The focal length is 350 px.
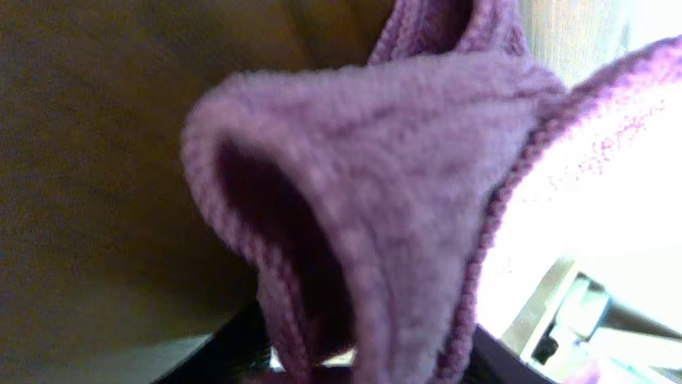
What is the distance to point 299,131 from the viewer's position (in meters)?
0.06

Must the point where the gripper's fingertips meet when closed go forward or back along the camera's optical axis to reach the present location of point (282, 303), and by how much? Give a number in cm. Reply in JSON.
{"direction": "back", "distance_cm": 2.6}

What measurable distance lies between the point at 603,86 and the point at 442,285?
0.06 m

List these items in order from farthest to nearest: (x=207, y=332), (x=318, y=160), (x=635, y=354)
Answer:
(x=635, y=354) → (x=207, y=332) → (x=318, y=160)

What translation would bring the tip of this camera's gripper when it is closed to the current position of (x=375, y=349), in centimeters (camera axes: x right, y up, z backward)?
(0.7, 0.6, 3.4)

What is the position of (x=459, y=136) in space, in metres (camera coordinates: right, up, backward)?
(0.025, 0.012, -0.076)

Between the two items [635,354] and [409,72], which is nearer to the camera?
[409,72]

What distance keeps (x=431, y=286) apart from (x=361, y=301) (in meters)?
0.01

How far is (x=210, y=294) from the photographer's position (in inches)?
3.20

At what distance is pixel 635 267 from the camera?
0.83 meters

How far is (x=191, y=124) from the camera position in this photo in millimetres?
61

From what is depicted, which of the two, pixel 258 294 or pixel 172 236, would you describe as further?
pixel 258 294

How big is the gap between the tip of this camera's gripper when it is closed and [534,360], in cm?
125.7

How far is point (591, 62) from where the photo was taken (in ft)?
0.76

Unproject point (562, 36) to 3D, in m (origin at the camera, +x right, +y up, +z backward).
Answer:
(0.110, 0.079, -0.173)

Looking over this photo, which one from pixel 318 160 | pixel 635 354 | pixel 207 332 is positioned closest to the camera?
pixel 318 160

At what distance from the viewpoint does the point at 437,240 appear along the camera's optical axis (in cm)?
6.9

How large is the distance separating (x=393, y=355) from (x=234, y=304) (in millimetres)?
45

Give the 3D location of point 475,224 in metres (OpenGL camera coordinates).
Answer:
(0.029, -0.007, -0.075)

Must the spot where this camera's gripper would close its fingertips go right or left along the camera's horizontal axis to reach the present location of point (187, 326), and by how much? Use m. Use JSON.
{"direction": "left", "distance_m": 0.036}

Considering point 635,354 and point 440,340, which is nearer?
point 440,340

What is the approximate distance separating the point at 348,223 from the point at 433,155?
0.079 feet

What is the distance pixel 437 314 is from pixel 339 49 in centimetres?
6.0

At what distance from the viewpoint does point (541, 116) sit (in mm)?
86

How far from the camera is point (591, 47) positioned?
0.22m

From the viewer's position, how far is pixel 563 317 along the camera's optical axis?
107.9cm

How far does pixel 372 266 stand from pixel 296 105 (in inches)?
1.30
